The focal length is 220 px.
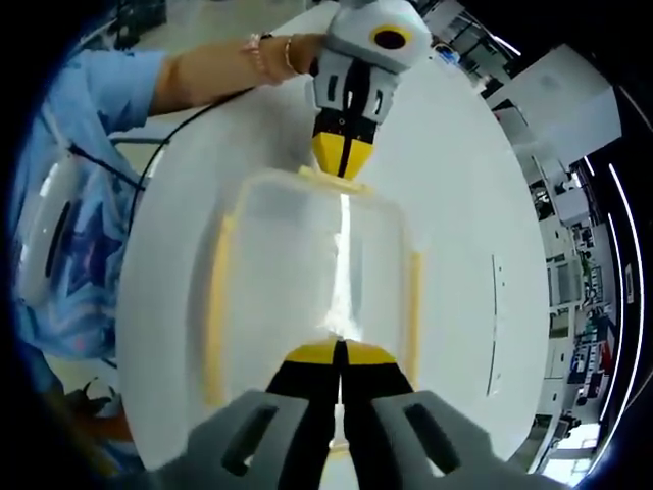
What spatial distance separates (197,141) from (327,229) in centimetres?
19.2

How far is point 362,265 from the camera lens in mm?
232

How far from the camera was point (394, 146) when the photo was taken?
1.025 ft

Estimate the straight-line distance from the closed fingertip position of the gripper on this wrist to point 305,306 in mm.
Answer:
81

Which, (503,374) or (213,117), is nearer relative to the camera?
(213,117)

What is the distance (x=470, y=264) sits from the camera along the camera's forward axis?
0.32 meters

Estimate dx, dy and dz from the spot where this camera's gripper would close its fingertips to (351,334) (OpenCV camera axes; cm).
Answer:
(0.2, 3.3, 7.9)

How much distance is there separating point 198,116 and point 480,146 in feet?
2.34

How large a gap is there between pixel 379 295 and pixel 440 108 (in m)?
0.56

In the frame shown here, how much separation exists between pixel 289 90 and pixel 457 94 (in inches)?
31.20

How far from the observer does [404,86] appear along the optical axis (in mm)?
416

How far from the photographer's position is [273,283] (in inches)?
7.52

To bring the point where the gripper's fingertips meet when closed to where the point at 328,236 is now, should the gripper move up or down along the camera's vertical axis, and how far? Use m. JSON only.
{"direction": "up", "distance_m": 0.067}

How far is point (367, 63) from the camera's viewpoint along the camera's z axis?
13.7 cm

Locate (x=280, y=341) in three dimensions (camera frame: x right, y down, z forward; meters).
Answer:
(-0.054, 0.086, 0.179)

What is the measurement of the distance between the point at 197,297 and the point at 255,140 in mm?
186

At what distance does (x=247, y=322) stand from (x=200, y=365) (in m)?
0.07

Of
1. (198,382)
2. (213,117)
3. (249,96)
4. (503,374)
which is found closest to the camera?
(198,382)

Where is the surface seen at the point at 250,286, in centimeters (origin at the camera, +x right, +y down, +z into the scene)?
(-8.0, 3.5, 18.1)

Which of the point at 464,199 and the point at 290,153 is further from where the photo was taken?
the point at 464,199

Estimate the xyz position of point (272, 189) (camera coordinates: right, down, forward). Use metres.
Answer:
(-0.070, -0.062, 0.214)

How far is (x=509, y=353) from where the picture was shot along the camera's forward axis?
1.075ft

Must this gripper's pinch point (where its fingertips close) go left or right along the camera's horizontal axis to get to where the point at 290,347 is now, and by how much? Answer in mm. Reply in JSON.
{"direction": "left", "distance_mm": 56}

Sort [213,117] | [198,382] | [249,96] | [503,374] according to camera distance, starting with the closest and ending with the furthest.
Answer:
1. [198,382]
2. [213,117]
3. [249,96]
4. [503,374]

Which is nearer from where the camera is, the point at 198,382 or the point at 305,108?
the point at 198,382

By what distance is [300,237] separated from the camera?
0.697 feet

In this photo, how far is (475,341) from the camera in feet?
0.93
